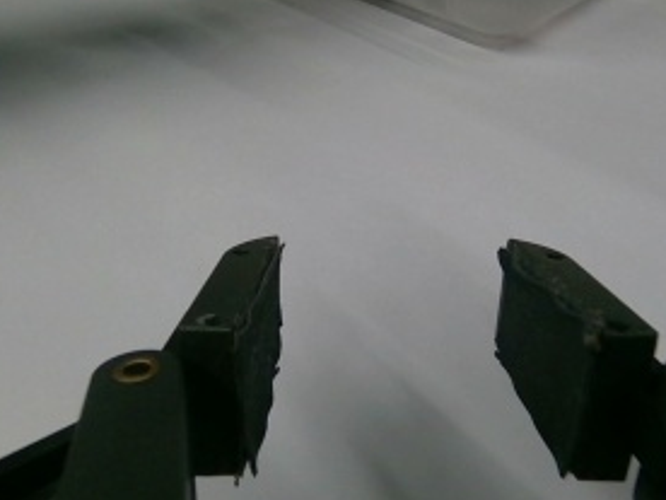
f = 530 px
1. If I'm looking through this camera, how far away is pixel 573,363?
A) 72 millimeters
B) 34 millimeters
A
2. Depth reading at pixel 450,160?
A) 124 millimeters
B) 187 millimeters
B
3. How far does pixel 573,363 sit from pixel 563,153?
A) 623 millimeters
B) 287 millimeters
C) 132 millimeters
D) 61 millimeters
C
